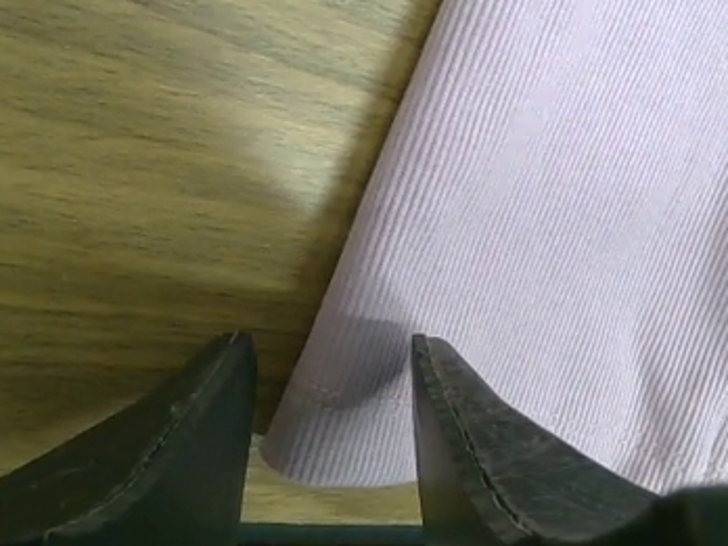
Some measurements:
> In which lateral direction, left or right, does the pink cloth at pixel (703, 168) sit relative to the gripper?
right
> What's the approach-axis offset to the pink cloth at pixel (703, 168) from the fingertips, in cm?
approximately 4.7 centimeters
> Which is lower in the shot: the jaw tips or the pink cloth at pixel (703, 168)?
the jaw tips
